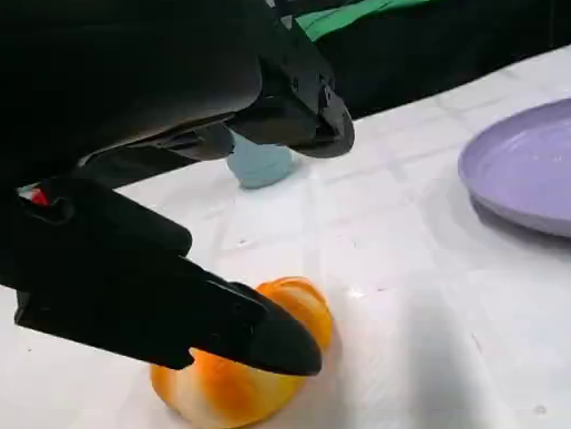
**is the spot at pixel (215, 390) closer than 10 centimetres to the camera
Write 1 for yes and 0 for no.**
0

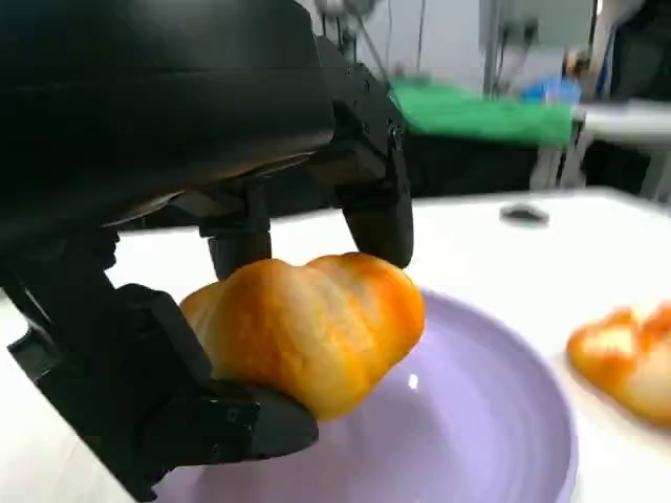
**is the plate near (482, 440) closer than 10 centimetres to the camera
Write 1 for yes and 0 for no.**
0

